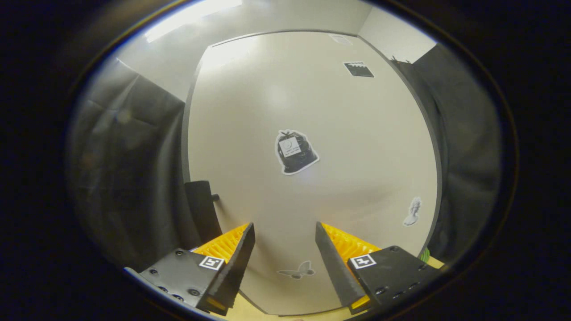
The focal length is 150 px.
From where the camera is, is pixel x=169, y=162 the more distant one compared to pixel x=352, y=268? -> Yes.
